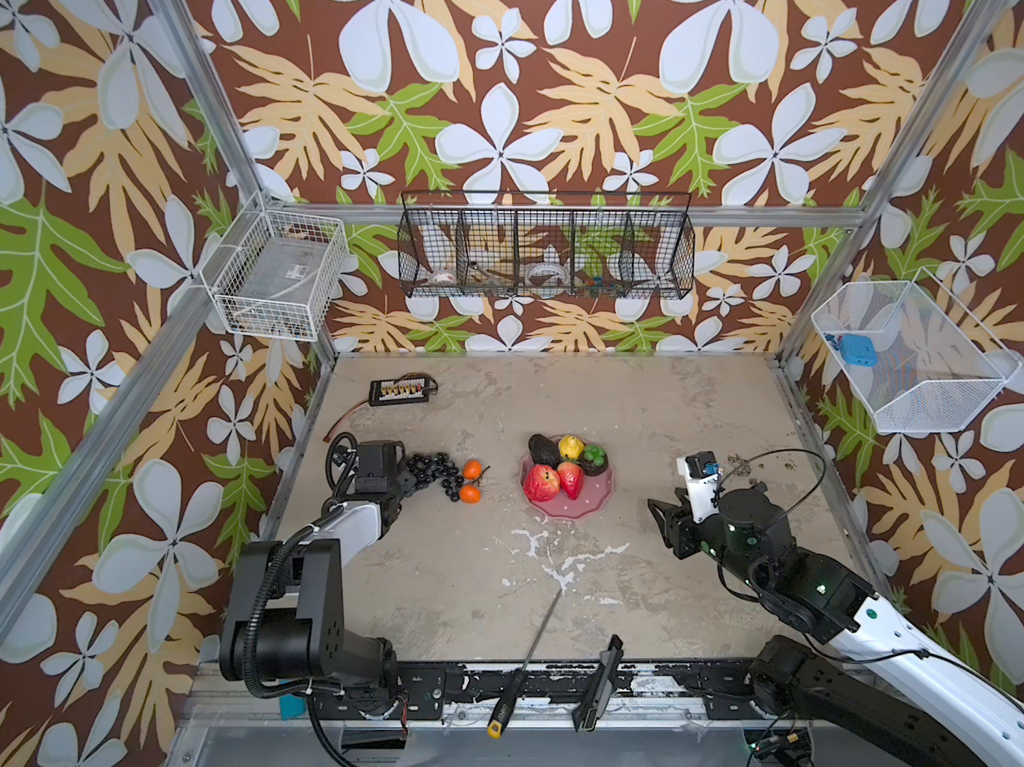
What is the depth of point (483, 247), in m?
1.00
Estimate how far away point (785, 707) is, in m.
0.68
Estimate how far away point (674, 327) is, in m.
1.20
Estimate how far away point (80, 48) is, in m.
0.57
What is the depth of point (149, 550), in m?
0.68
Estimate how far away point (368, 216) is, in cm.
92.1
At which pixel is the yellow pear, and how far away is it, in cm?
(572, 447), 98.6 cm
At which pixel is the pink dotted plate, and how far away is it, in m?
(596, 490), 0.970 m
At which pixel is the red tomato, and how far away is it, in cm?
(540, 482), 90.7 cm
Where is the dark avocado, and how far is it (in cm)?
(542, 451), 97.4 cm
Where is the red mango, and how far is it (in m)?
(571, 476), 0.935 m
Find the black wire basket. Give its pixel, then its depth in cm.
(490, 245), 99.7 cm
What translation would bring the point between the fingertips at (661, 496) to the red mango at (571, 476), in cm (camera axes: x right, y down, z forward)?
-12.7, -0.3, 18.4
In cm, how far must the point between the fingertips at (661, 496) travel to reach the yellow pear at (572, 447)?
27.0
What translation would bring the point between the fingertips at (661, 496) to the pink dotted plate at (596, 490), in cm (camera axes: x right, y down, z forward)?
-7.3, 3.0, 21.8
